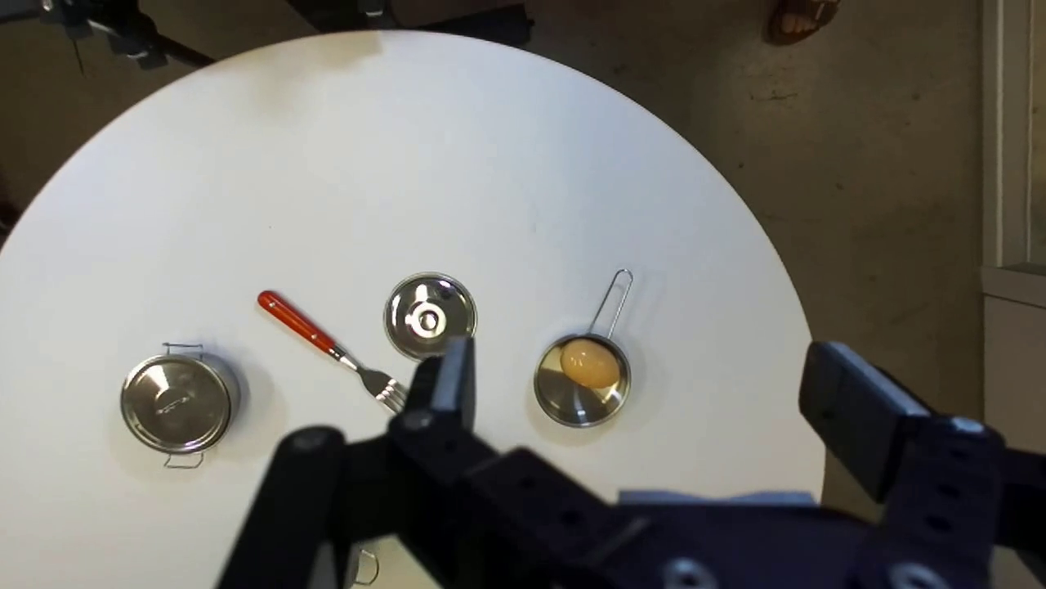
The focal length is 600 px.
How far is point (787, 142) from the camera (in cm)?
132.4
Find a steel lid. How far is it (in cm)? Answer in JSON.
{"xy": [430, 305], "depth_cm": 59.9}
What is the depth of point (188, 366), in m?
0.567
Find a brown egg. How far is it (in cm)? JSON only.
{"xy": [586, 358], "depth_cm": 58.7}
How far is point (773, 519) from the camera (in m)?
0.094
